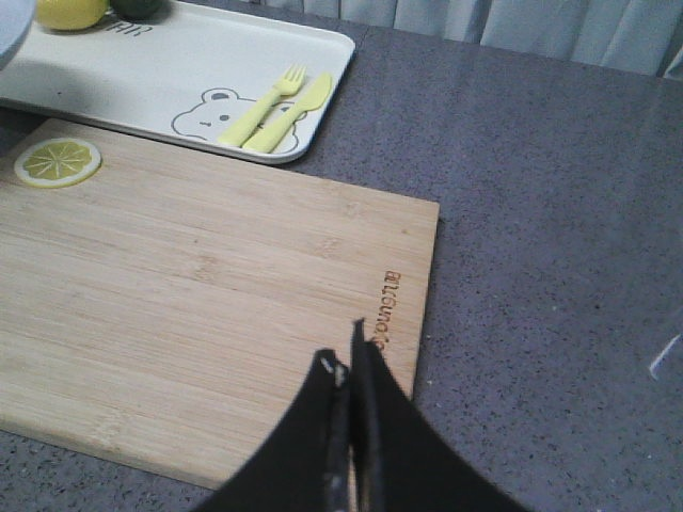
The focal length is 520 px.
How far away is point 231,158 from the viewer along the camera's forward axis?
42.4cm

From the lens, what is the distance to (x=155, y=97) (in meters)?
0.505

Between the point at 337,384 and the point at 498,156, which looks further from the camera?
the point at 498,156

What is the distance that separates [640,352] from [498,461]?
0.136 m

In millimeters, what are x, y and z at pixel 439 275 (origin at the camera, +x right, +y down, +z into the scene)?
(72, 23, 377)

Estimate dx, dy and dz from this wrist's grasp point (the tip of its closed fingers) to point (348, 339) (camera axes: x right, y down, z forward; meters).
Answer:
(0.003, 0.025, 0.193)

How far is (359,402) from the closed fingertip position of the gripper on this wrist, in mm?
27

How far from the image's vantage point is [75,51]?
1.820 ft

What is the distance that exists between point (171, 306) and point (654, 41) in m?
0.642

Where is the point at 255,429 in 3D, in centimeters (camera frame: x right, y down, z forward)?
(-4.2, 9.4, 26.7)

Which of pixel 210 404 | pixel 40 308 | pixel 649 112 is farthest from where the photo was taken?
pixel 649 112

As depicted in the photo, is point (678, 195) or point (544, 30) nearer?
point (678, 195)

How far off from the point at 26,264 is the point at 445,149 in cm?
35.4

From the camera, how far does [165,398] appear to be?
0.899ft

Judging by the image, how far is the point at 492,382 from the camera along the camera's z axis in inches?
12.52

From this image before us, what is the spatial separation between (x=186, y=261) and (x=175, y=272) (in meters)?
0.011

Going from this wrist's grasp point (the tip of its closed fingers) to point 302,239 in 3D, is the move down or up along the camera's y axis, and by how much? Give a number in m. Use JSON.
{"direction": "up", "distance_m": 0.035}

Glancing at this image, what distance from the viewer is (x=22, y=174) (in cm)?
38.2

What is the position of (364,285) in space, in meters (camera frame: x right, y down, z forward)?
(0.017, 0.027, 0.341)

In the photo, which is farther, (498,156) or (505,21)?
(505,21)

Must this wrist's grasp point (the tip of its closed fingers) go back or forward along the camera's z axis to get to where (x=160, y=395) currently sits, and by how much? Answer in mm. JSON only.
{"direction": "forward", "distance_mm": 159}

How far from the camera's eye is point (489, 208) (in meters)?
0.439

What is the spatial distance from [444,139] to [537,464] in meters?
0.315

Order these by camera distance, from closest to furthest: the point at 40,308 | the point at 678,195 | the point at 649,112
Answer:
the point at 40,308 < the point at 678,195 < the point at 649,112

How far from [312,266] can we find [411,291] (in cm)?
6.7

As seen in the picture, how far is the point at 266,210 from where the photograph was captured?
15.13 inches

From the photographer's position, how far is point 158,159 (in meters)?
0.414
